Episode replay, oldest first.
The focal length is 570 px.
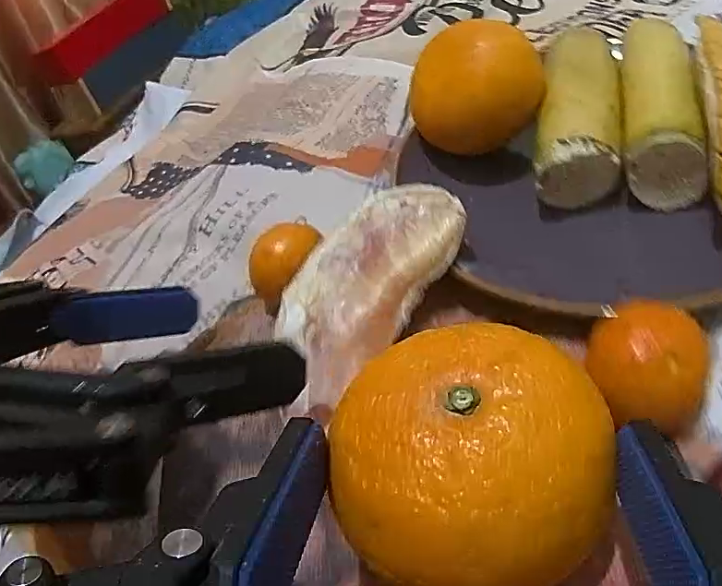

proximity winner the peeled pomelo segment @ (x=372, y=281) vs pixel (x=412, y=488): pixel (x=412, y=488)
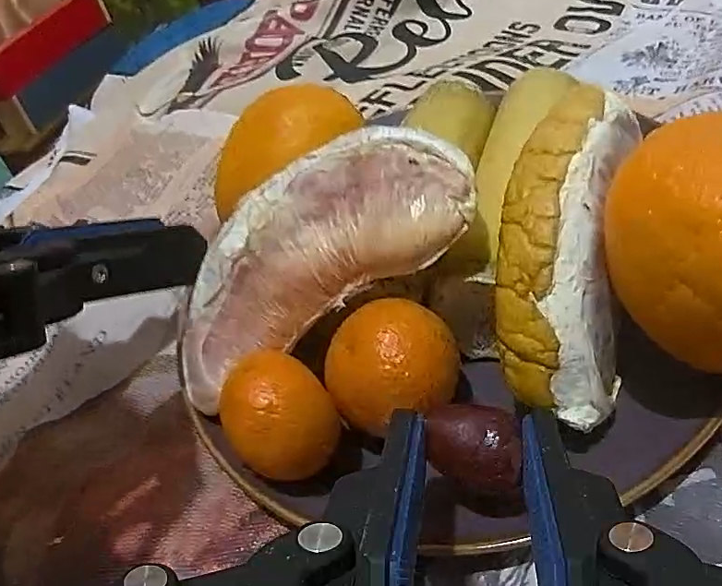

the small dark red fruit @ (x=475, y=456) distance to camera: 11.6 cm
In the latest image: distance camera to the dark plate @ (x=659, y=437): 12.1 cm
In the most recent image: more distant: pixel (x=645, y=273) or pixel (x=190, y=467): pixel (x=190, y=467)
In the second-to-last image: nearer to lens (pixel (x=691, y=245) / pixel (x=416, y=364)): pixel (x=416, y=364)
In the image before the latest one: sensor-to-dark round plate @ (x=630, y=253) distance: 19.1 cm
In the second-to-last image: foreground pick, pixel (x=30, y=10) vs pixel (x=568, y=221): pixel (x=568, y=221)
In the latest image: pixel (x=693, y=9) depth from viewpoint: 32.2 cm
